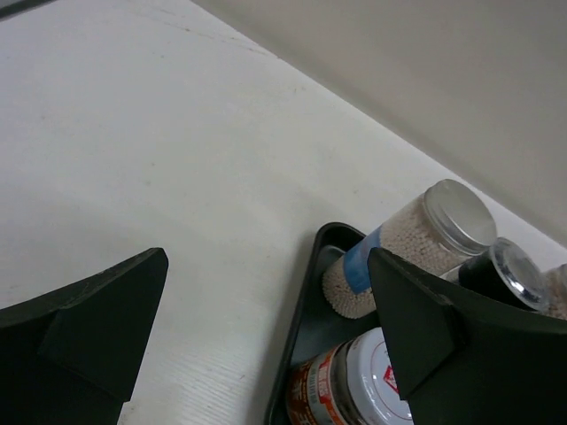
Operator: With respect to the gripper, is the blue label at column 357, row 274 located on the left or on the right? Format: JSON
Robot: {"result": "right"}
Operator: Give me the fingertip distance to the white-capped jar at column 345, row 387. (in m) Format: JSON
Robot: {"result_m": 0.108}
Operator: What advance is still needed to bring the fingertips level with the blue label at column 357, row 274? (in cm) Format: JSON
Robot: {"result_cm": 6.8}
